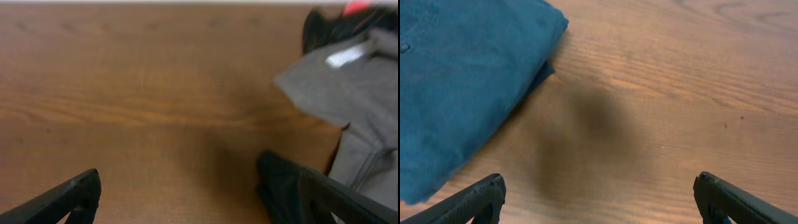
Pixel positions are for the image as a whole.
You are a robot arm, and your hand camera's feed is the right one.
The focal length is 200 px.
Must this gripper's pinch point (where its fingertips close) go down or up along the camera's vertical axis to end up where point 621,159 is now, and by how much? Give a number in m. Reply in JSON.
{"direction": "down", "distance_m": 0.030}

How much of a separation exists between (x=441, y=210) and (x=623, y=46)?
337 millimetres

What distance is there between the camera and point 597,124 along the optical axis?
284 millimetres

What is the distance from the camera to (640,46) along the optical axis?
35.8cm

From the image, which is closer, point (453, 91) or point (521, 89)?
point (453, 91)

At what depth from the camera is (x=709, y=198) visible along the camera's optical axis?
0.084 meters

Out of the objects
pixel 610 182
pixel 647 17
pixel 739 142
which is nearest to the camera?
pixel 610 182

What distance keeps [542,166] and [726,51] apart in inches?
15.41

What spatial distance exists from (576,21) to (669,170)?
0.946 ft

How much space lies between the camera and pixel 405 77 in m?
0.183

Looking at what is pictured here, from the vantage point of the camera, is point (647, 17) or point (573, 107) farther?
point (647, 17)

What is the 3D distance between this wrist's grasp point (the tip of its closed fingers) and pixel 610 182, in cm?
16.9

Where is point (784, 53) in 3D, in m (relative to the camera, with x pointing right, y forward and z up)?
(0.380, 0.413, 0.121)

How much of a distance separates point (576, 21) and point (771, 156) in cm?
38.4

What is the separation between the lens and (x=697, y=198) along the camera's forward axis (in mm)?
95

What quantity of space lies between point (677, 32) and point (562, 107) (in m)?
0.270

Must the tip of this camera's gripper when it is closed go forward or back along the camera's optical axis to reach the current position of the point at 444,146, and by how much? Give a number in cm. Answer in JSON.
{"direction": "forward", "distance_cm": 7.4}

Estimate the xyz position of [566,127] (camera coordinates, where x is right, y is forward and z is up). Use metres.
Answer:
(-0.046, 0.276, -0.020)

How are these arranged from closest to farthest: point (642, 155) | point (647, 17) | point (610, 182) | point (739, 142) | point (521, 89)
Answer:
point (521, 89) → point (610, 182) → point (642, 155) → point (739, 142) → point (647, 17)

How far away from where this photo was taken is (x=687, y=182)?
0.885ft

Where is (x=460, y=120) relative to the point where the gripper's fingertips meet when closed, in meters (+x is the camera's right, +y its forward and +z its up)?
(-0.125, 0.085, 0.026)

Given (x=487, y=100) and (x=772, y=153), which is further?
(x=772, y=153)

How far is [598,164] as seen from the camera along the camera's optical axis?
0.856 ft

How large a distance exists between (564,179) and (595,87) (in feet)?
0.459

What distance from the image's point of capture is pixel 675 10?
415mm

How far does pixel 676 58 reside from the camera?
0.360 meters

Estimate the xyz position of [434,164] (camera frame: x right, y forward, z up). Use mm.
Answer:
(-136, 164, -43)
